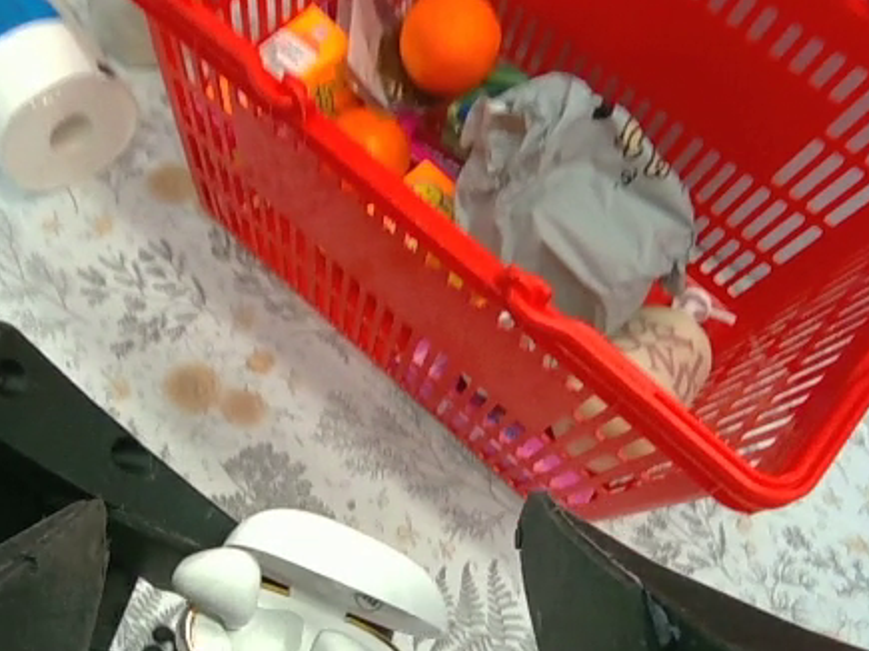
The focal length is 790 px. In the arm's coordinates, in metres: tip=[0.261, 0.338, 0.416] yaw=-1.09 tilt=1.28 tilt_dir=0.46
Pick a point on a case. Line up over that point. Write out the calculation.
Case: at (300, 628)
Where the gripper would land: (307, 541)
Error right in the image ≈ 0.000 m
Error up in the image ≈ -0.015 m
Image right, in the arm's axes = (cos(yaw), sin(yaw)) = (cos(-1.09), sin(-1.09)) = (0.462, -0.887)
Image up, in the arm's axes = (-sin(yaw), cos(yaw)) = (0.887, 0.462)
Move = error right * image right + error up * image up = 0.000 * (0.462, -0.887) + (-0.015) * (0.887, 0.462) = (-0.013, -0.007) m
New position = tip + move = (0.261, 0.338) + (-0.013, -0.007) = (0.248, 0.331) m
Distance to move = sqrt((-0.013)^2 + (-0.007)^2) = 0.015 m
Lined up before moving (within 0.02 m)? 0.015 < 0.02, so yes
